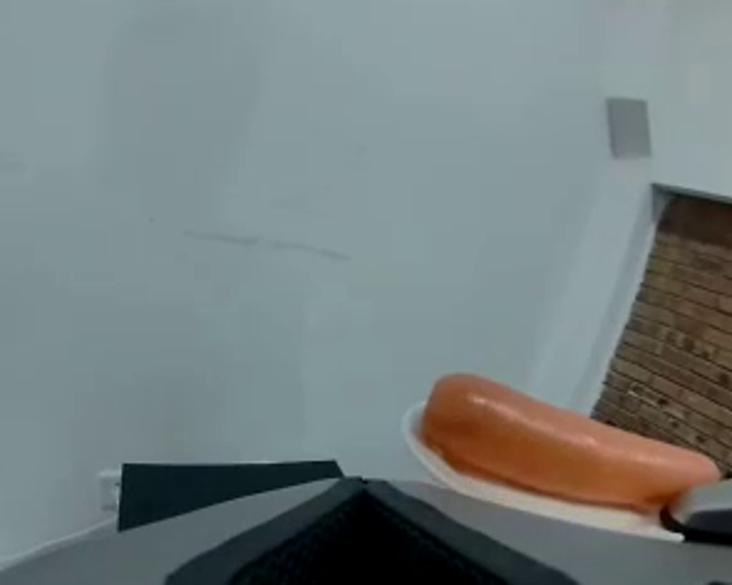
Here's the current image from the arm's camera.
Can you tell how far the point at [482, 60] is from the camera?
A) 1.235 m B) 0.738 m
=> B) 0.738 m
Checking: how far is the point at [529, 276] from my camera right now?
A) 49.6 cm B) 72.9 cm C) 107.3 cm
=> C) 107.3 cm
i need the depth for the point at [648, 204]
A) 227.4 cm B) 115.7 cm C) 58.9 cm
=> B) 115.7 cm
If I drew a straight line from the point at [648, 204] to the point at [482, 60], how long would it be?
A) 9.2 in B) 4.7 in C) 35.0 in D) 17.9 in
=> C) 35.0 in
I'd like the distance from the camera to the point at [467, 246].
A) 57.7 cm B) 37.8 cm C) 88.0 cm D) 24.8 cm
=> C) 88.0 cm
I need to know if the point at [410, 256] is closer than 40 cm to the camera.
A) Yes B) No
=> B) No
